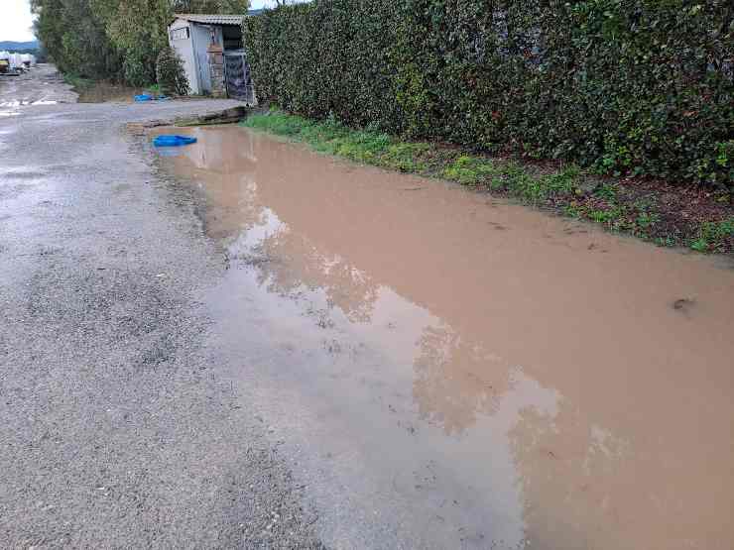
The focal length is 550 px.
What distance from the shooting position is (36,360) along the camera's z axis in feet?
12.8

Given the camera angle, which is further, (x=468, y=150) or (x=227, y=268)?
(x=468, y=150)

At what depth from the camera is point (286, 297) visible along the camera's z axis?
493 centimetres

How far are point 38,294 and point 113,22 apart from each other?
32092 millimetres

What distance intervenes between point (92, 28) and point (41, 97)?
31.6 feet

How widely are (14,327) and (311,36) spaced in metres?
11.5

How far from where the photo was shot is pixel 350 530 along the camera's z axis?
8.07ft

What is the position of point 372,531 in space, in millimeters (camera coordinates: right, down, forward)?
(24, 1137, 2449)

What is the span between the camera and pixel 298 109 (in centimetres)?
1550

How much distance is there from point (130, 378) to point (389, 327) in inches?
74.8

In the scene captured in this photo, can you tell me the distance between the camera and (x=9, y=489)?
2.71 metres

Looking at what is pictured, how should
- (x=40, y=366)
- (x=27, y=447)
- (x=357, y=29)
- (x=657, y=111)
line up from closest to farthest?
(x=27, y=447) → (x=40, y=366) → (x=657, y=111) → (x=357, y=29)

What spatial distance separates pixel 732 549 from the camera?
235 cm

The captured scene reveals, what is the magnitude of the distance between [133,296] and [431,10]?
24.0ft

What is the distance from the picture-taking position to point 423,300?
4.81 meters

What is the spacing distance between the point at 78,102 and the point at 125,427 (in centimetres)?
3012

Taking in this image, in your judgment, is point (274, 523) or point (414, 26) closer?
point (274, 523)

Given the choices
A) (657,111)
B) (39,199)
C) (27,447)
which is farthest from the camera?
(39,199)

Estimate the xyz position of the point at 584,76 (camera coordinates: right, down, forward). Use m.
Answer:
(2.81, -2.56, 7.14)

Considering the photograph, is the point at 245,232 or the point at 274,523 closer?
the point at 274,523

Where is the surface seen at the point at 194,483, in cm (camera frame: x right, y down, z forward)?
(-85, 103, 274)

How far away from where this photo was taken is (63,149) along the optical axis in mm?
13266

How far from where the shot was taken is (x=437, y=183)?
8.59m
